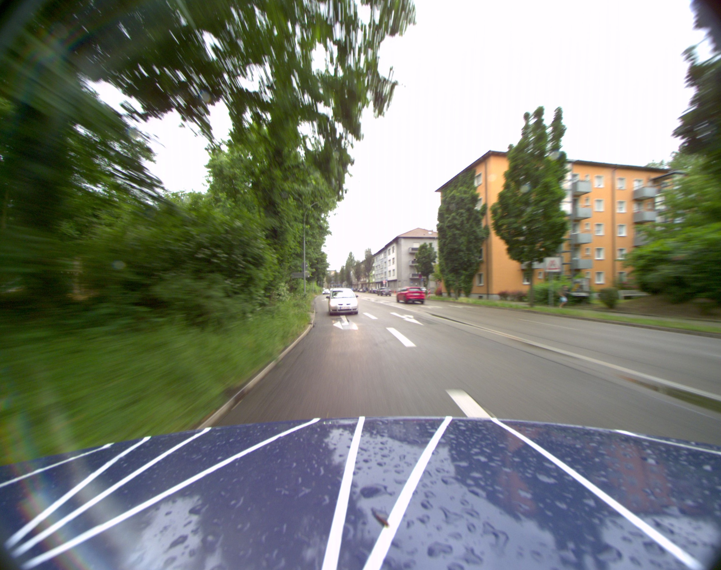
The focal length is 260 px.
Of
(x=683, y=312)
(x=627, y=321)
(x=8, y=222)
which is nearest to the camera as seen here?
(x=8, y=222)

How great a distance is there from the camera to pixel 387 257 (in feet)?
243

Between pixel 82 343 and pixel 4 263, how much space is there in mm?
1894

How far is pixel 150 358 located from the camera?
418 cm

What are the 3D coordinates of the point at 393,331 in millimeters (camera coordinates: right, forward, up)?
(1235, 9548, -1726)

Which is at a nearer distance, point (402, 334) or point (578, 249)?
point (402, 334)

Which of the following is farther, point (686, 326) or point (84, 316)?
point (686, 326)

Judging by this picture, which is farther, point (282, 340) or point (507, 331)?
point (507, 331)

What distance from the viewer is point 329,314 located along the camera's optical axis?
54.5ft

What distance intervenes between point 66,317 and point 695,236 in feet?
70.0

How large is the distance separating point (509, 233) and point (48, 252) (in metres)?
18.3

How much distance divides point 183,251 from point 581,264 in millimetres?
35025

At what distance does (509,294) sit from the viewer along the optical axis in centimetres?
2482

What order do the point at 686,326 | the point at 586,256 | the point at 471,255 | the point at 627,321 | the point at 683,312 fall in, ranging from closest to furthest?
1. the point at 686,326
2. the point at 627,321
3. the point at 683,312
4. the point at 471,255
5. the point at 586,256

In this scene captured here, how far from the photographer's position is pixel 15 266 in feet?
8.99

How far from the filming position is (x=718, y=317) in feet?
32.6

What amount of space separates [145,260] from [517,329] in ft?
40.7

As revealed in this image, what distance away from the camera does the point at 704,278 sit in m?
10.6

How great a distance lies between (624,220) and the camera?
30.1 metres

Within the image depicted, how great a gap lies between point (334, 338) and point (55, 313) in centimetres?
623

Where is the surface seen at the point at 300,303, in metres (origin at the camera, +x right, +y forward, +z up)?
(-3.97, 17.19, -1.28)

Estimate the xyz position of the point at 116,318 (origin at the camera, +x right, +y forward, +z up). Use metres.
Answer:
(-4.75, 5.05, -0.66)

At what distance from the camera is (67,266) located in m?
4.65
